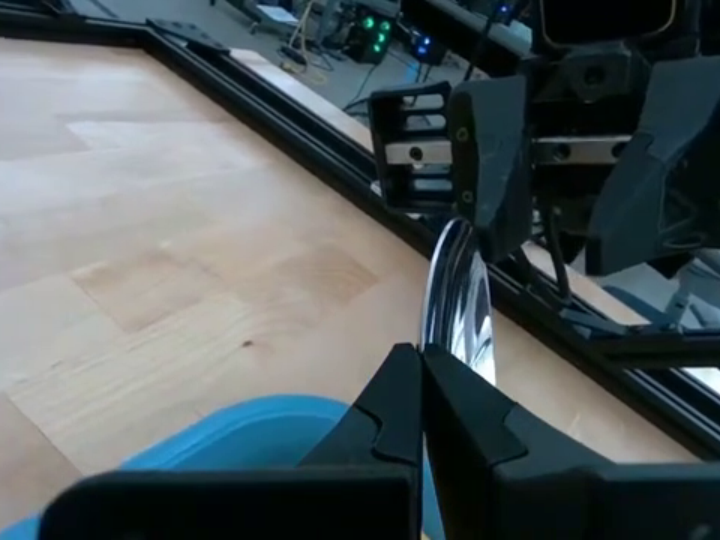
A straight line from the point at <383, 372> to the metal spoon located at <459, 300> would be 5 centimeters long.
The camera depth at the metal spoon located at <459, 300> is 13 centimeters.
The camera sees the point at <249, 105> at a depth of 44 centimeters.
Comparing the point at <381, 324> and the point at <509, 420>, the more distant object is the point at <381, 324>.
